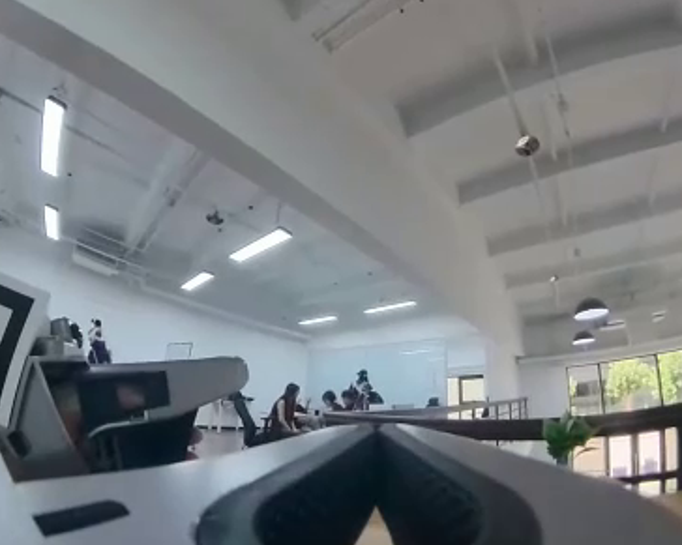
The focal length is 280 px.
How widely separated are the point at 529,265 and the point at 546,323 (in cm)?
202.6

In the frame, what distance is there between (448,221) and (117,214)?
5.344 m

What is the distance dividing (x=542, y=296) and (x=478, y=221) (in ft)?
10.332

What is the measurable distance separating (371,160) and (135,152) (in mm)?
3037

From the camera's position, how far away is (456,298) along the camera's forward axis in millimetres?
2928

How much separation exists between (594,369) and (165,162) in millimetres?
8782

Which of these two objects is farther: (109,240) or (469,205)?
(109,240)

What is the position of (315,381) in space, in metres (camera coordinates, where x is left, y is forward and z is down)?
(0.623, 6.354, 2.534)

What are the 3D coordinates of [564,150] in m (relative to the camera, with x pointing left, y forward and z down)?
(-2.575, 2.602, -1.484)

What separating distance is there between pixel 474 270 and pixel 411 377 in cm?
301.9

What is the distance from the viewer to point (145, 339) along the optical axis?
558.7 centimetres

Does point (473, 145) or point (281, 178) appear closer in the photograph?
point (281, 178)

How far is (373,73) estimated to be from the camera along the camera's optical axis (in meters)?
2.220

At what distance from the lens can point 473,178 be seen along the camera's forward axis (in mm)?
3367

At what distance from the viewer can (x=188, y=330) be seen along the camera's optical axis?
6254 millimetres

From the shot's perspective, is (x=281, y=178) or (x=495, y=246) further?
(x=495, y=246)

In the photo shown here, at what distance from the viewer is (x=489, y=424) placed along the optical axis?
0.880 meters

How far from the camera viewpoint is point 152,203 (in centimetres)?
390.2

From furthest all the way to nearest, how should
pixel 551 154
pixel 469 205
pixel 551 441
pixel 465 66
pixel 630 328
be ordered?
pixel 630 328, pixel 469 205, pixel 551 154, pixel 465 66, pixel 551 441

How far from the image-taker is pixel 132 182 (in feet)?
11.737

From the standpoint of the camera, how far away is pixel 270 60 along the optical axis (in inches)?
57.53

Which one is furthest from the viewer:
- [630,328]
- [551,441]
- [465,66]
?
[630,328]

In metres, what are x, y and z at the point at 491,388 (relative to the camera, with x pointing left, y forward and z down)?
(-2.934, 4.803, 2.279)
